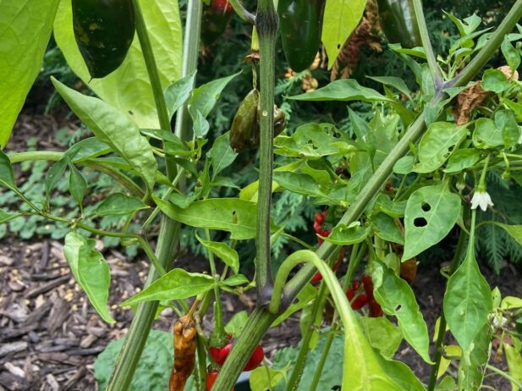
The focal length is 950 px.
Estimate, in the real 3D scene, the distance from the green pepper stem at (422, 20) to the leaf with holes at (429, 217). (Unit: centimeters) Digits only.
Answer:
12
The leaf with holes at (429, 217) length, in centimeters? Digits only.
Answer:
4
